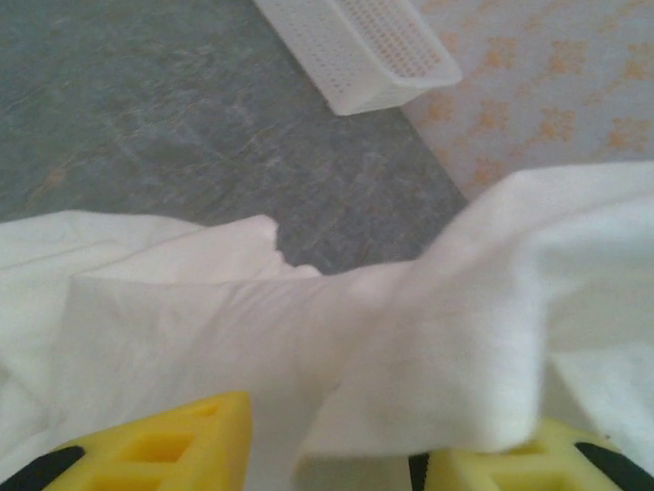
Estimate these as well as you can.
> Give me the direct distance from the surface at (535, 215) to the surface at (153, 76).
About 0.399 m, straight-line.
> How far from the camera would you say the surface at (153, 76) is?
Its depth is about 0.386 m.
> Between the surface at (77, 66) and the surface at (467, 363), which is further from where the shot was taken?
The surface at (77, 66) is deeper.
